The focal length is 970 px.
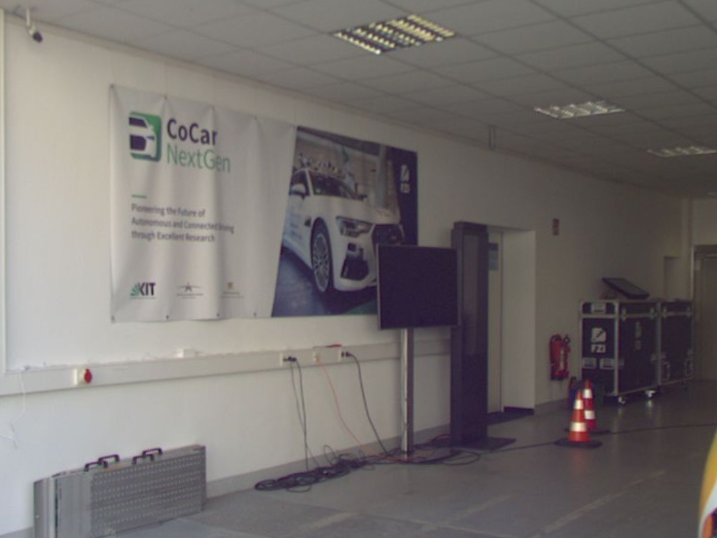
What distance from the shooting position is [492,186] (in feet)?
35.2

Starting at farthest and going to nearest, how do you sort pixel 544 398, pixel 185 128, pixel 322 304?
1. pixel 544 398
2. pixel 322 304
3. pixel 185 128

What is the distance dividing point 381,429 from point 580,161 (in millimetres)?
4535

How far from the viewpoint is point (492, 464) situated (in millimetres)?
8695

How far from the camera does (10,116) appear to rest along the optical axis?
17.4 ft

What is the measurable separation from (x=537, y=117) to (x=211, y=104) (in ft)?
10.9

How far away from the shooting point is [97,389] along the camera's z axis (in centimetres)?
574

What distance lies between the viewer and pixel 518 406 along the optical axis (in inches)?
465

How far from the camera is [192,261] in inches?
260

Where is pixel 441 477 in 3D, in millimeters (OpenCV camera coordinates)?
(676, 1675, 8123)

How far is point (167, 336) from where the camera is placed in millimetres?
6412

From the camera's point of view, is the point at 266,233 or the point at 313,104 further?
the point at 313,104

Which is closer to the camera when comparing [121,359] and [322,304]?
[121,359]

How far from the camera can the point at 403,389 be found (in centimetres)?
905

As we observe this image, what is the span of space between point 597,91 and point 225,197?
3.04 meters

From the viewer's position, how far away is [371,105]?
8211 mm

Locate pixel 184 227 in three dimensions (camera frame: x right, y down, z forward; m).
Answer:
(-1.18, -0.28, 6.53)

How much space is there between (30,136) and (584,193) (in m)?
8.93

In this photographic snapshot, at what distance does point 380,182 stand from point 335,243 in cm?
95

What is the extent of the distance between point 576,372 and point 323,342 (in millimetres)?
5548

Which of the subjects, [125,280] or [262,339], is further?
[262,339]

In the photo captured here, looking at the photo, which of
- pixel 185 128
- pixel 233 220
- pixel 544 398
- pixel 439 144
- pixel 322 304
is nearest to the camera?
pixel 185 128

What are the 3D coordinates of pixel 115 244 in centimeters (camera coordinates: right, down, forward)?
(-153, -15, 600)
